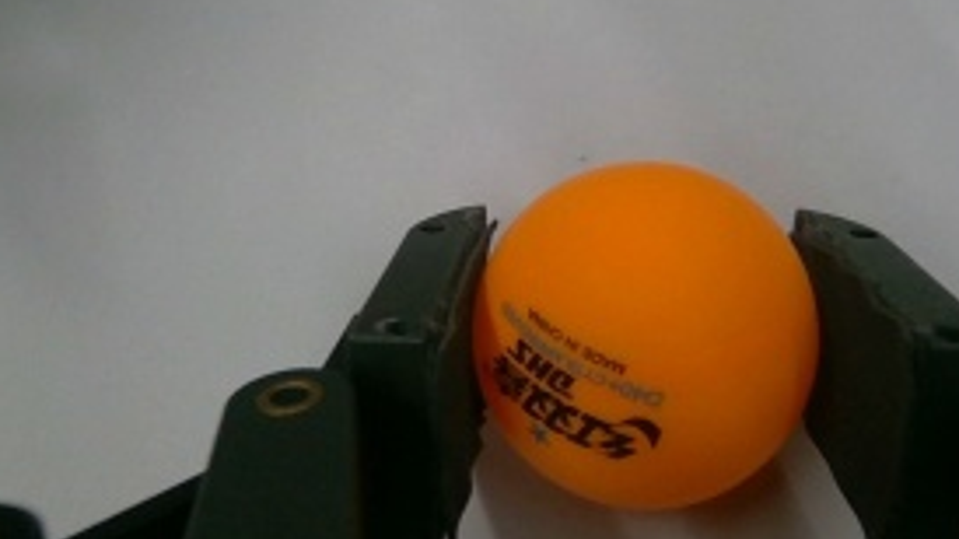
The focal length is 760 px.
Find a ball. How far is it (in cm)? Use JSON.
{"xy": [649, 337], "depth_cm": 6.3}
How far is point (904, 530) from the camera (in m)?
0.07
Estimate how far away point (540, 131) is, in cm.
12.9
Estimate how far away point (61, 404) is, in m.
0.11
